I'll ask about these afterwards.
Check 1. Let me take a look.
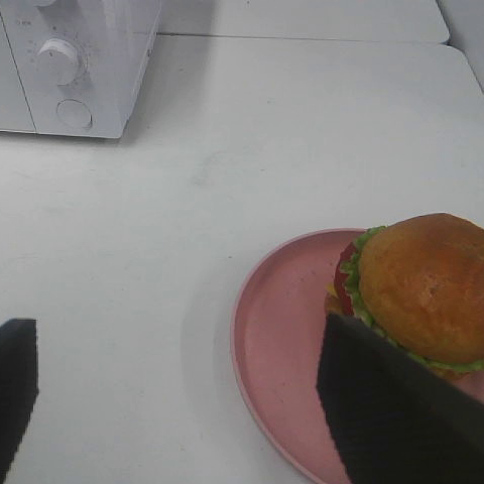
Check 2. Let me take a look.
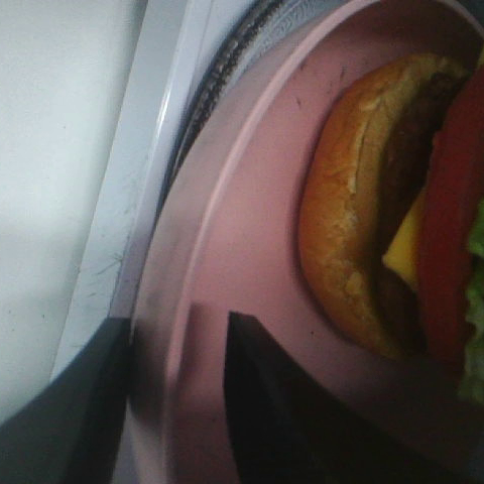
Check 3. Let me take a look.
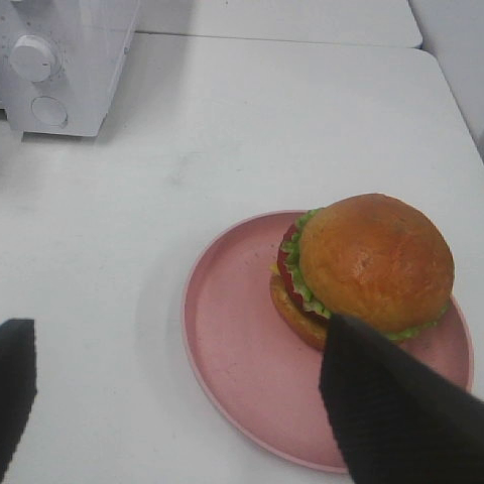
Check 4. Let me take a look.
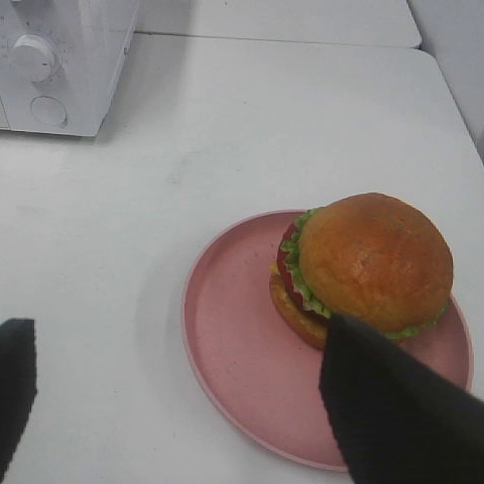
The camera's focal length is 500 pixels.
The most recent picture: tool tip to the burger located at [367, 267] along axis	168 millimeters.
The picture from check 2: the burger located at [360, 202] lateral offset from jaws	61 millimeters to the right.
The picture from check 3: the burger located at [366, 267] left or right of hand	Right.
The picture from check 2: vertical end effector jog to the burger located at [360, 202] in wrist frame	19 millimeters up.
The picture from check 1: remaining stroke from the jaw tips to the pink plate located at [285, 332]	235 millimeters.
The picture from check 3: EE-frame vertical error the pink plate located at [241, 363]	158 millimeters down.
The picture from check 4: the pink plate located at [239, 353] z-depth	378 millimeters.
